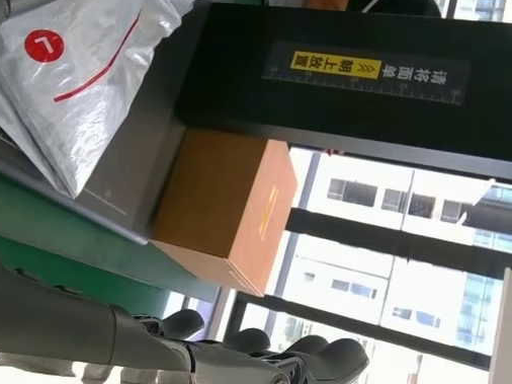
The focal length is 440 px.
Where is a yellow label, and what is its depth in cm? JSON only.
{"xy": [311, 62], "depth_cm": 45.8}
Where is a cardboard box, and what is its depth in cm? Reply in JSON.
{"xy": [225, 207], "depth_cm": 51.2}
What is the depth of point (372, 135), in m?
0.426
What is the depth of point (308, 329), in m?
2.342
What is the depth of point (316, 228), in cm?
246.0
